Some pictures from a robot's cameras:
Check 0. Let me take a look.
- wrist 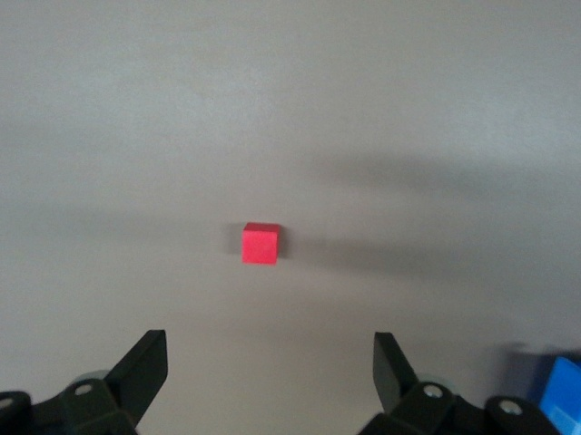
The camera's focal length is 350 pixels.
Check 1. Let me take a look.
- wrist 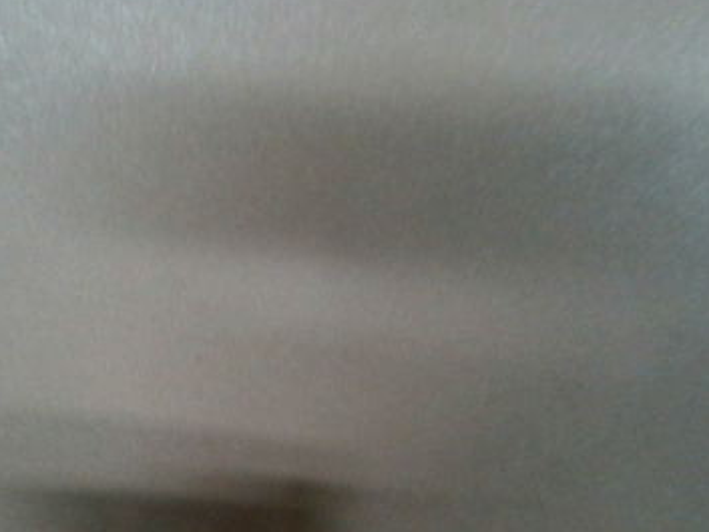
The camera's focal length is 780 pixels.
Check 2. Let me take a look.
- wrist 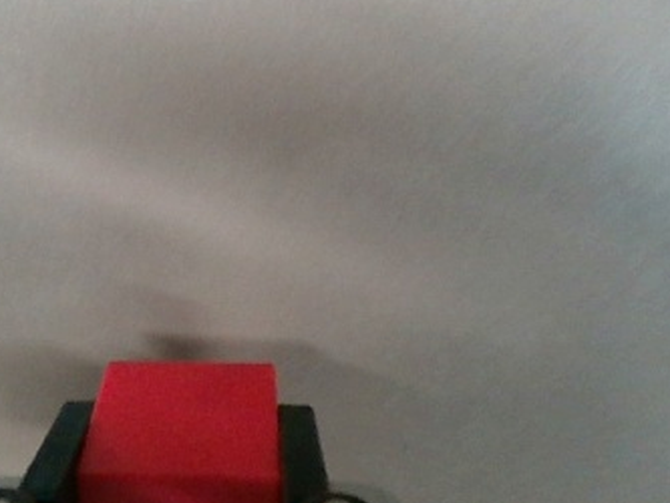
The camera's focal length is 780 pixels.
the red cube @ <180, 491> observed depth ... 134 millimeters
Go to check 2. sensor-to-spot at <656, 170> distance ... 169 millimeters
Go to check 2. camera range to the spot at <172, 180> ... 160 millimeters
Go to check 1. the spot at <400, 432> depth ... 165 millimeters
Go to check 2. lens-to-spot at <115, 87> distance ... 152 millimeters
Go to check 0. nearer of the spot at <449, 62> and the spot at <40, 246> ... the spot at <449, 62>
